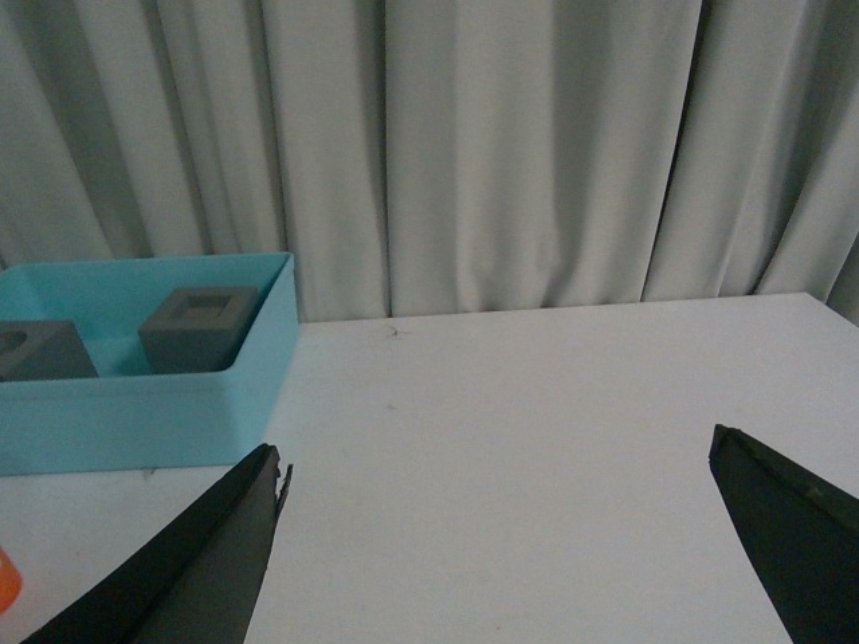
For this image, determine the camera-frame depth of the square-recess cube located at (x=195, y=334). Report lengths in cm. About 49.0 centimetres.
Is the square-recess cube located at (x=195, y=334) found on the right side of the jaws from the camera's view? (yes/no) No.
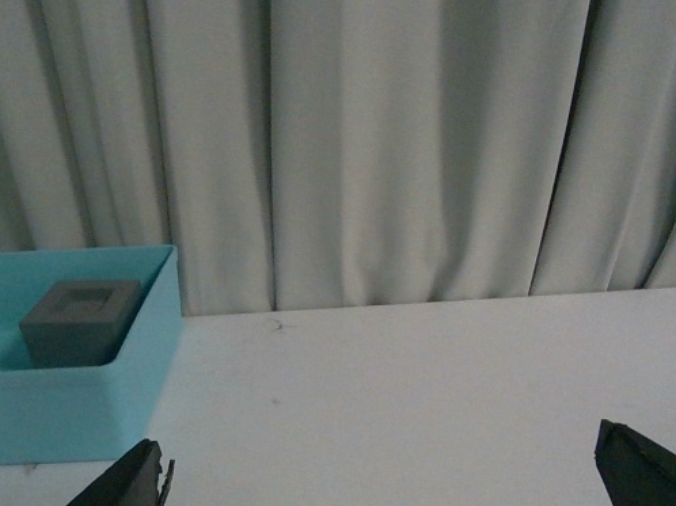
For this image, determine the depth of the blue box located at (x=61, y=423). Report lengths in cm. About 42.6 centimetres.
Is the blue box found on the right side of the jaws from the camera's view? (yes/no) No.
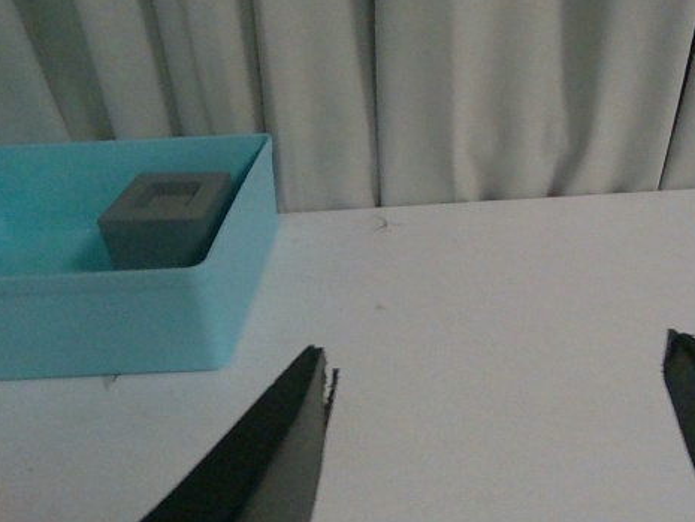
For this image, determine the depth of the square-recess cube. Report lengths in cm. About 48.9 centimetres.
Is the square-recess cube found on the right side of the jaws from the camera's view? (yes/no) No.
